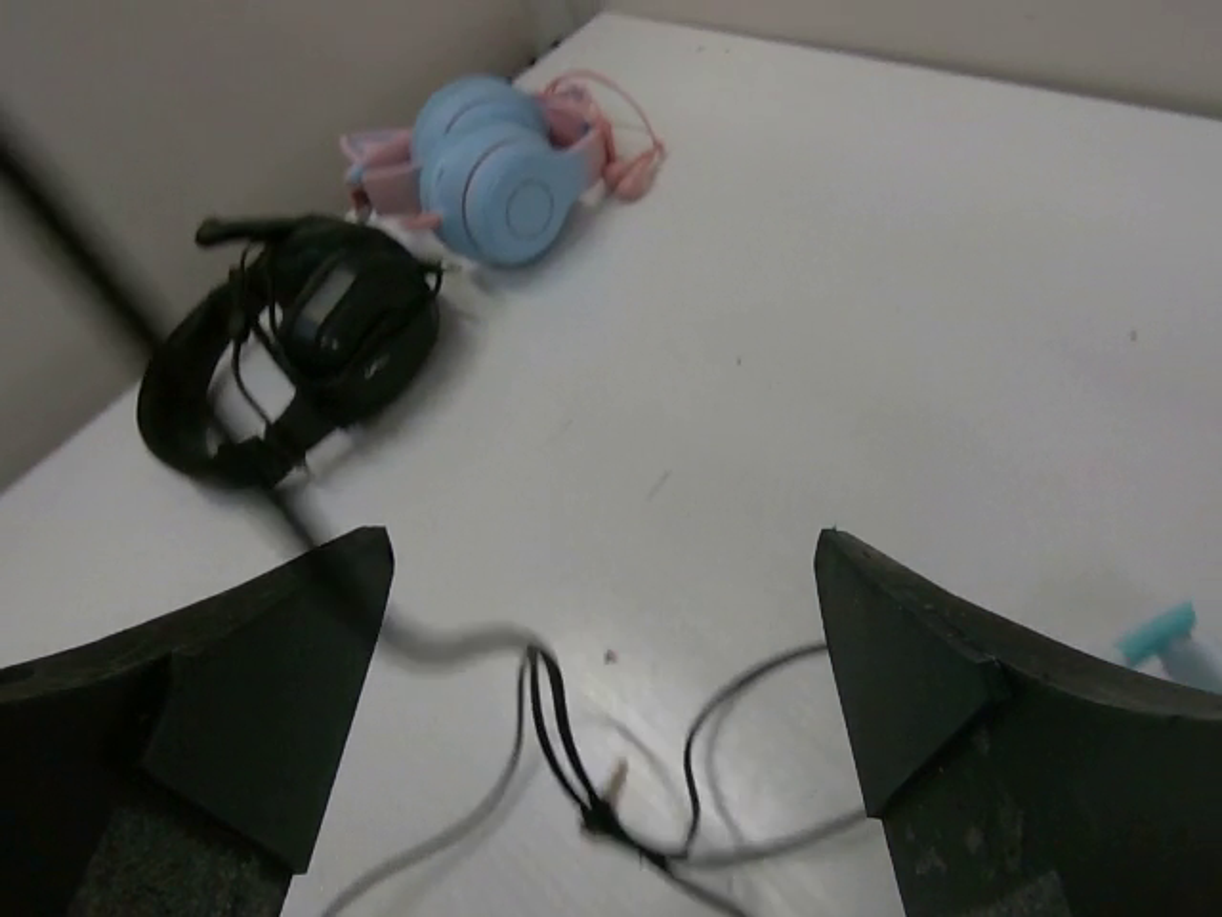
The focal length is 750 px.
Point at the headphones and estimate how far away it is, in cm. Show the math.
Location: (346, 297)
Edges: (241, 486), (341, 220)
Size in the image = √((341 - 241)² + (486 - 220)²) = 284 px
Physical size ≈ 15.7 cm
Distance = focal length · physical size / size in the image = 750 · 15.7 / 284 = 41.5 cm
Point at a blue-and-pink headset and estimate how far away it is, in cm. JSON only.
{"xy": [493, 163], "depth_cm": 40.3}
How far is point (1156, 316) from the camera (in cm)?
31.3
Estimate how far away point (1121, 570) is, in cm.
26.0
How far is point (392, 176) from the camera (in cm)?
44.3
